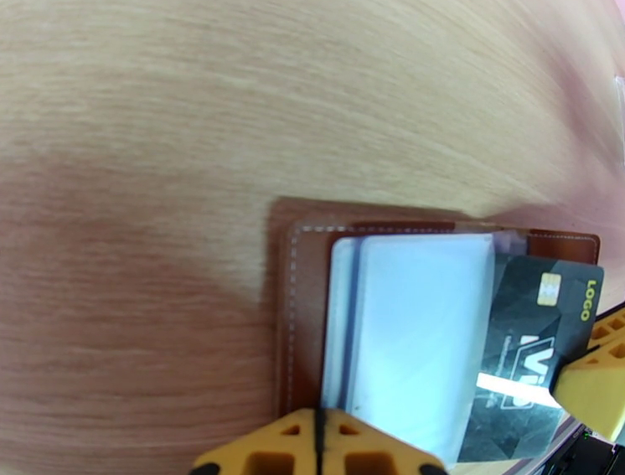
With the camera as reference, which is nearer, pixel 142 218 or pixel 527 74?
pixel 142 218

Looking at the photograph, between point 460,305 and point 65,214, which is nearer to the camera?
point 65,214

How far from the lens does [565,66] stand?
0.155 metres

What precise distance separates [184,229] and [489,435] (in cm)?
13.0

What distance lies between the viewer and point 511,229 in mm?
113

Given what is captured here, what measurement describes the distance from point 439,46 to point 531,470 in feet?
1.143

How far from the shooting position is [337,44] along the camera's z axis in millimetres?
84

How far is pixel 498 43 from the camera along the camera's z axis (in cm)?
11.8

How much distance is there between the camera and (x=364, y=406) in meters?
0.091

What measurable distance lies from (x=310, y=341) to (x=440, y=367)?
0.047 metres

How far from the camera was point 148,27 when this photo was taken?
2.46 inches

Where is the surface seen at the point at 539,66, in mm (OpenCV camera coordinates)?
(118, -91, 136)

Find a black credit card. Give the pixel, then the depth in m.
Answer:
[532,322], 0.103 m

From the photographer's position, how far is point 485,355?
0.354 ft

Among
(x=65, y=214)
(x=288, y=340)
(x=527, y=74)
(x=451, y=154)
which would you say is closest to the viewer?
(x=65, y=214)

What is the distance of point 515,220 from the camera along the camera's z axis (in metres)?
0.130

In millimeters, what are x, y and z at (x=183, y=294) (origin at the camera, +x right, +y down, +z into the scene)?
(-29, 13, 74)

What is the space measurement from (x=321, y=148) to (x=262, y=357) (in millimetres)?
54
